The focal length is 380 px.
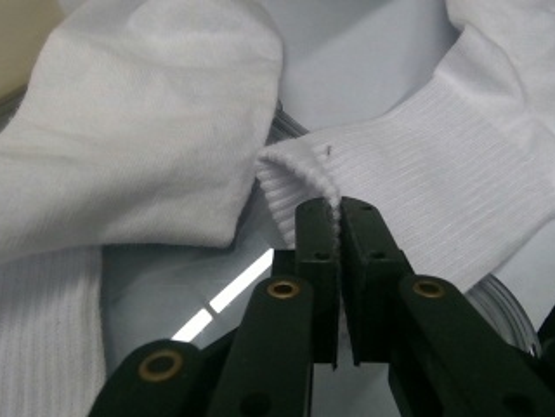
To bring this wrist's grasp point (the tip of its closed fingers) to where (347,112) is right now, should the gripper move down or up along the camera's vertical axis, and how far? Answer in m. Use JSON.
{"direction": "up", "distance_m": 0.048}

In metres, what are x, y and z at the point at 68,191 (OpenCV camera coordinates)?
(-0.050, -0.004, 0.093)

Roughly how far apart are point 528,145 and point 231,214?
11.5cm

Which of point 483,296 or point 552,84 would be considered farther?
point 552,84

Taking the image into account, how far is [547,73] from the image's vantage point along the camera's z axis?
163mm

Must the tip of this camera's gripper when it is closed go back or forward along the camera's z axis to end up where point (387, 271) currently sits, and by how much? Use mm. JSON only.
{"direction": "back", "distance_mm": 40}

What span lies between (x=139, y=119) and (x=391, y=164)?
81 mm

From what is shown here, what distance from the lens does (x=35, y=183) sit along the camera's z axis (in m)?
0.091

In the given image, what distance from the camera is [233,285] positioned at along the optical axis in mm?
121

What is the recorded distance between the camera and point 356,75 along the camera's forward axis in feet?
0.541

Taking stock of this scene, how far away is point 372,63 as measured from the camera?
169 millimetres

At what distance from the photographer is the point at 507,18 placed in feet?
0.569

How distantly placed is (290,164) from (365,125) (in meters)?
0.050

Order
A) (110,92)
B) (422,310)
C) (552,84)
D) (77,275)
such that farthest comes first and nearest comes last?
(552,84) > (110,92) > (77,275) > (422,310)

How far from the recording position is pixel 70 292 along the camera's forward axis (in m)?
0.097

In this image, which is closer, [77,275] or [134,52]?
[77,275]

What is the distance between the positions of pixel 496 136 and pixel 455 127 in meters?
0.016

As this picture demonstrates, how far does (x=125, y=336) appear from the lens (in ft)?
0.373

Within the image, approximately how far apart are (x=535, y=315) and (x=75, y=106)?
0.527 ft

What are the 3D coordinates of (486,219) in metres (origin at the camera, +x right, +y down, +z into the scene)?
(0.066, 0.004, 0.116)

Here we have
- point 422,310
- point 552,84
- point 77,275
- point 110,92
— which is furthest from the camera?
point 552,84

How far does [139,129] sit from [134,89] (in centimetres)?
2.0

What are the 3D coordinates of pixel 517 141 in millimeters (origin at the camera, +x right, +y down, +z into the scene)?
(92, -25, 139)

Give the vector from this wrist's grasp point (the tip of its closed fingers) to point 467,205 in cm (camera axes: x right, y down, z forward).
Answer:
(4.7, -0.8, 0.5)

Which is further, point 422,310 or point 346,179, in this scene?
point 346,179

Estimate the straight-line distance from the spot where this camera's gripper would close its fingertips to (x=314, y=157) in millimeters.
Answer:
23

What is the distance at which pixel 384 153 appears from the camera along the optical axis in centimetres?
12.5
